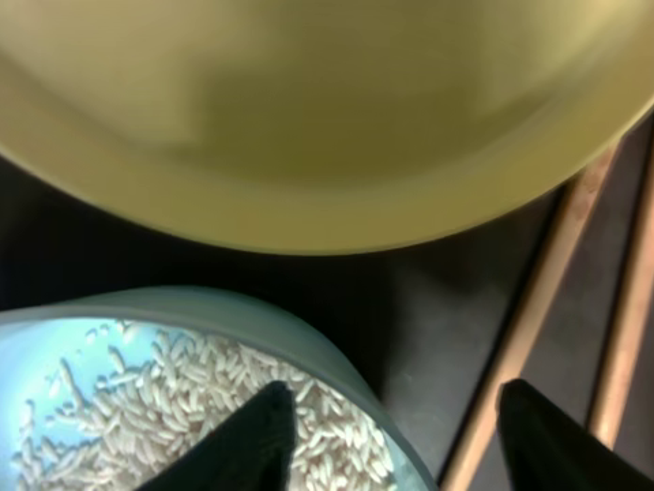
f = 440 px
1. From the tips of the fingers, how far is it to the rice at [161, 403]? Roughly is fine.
0.06 meters
